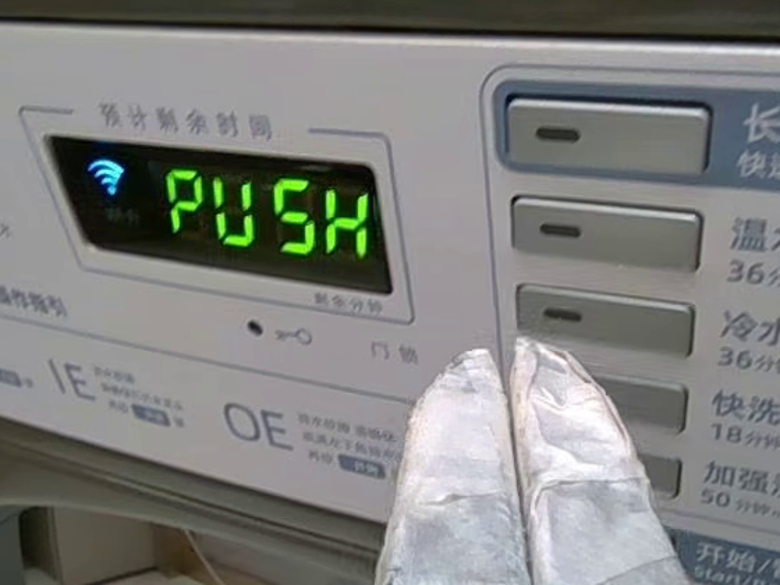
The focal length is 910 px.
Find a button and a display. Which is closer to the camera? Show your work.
Button: at (567, 133), depth ≈ 13.4 cm
Display: at (226, 209), depth ≈ 17.6 cm
Compare the depths: 13.4 < 17.6
Answer: button
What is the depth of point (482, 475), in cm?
10.5
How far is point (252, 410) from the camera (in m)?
0.206
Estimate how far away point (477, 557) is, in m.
0.093
